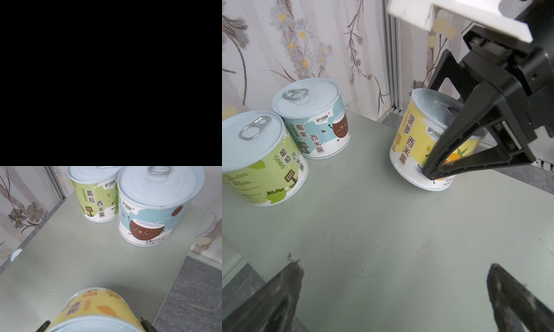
What depth does the camera see the blue coconut can @ <148, 209> at?
10.2 cm.
Please say if the blue coconut can @ <148, 209> is on the left or right of the tool.
Right.
Would the jaws have to travel up or down in the wrist-cam image to be aimed directly at the blue coconut can @ <148, 209>?
Up.
